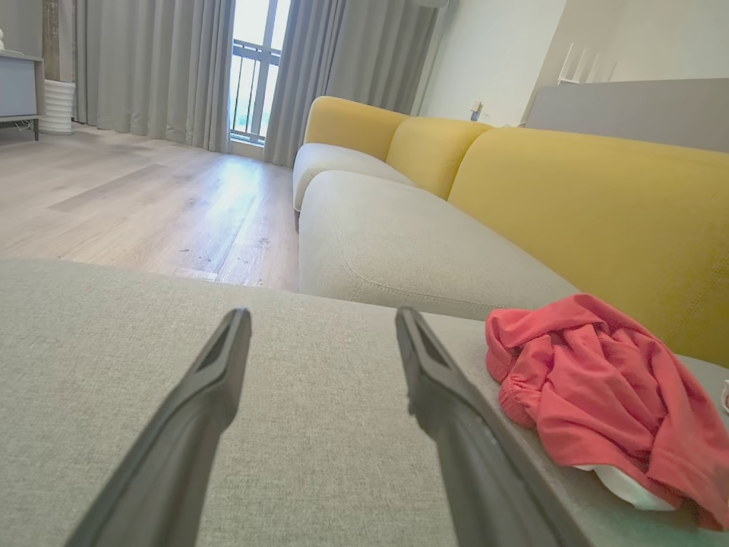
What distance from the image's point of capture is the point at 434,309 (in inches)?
24.26

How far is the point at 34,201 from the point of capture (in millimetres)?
1297

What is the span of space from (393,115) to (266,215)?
4.389 feet

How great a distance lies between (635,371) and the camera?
10.19 inches

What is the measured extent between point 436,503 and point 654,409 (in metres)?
0.158

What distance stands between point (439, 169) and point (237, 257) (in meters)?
1.022

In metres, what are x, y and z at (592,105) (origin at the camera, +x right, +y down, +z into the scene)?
(0.816, -0.605, 1.433)

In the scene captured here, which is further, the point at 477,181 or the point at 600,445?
the point at 477,181

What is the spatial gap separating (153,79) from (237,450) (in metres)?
3.778

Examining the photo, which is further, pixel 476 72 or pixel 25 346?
pixel 476 72

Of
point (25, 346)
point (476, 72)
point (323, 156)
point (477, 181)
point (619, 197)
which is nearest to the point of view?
point (25, 346)

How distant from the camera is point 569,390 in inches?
9.90

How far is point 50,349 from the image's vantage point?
224mm

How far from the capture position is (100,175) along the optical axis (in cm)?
182.3

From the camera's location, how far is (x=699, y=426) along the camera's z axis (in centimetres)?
25.8

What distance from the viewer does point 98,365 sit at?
0.222m

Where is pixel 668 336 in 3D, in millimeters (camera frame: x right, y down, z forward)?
(547, 115, 714)
